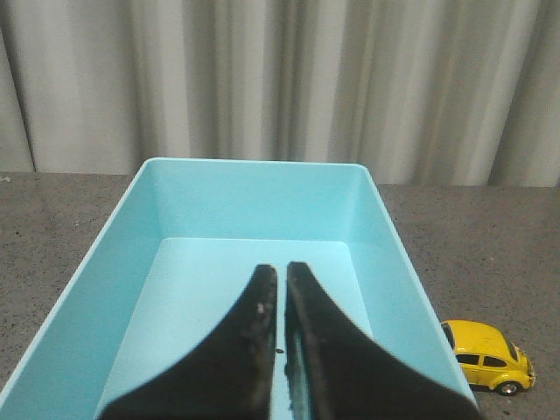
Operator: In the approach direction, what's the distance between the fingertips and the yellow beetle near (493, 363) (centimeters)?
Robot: 18.0 centimeters
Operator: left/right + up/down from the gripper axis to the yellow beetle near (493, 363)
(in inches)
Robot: right 6.8 inches; down 7.1 inches
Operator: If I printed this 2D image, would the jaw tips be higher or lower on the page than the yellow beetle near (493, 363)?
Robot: higher
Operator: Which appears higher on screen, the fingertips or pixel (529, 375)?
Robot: the fingertips
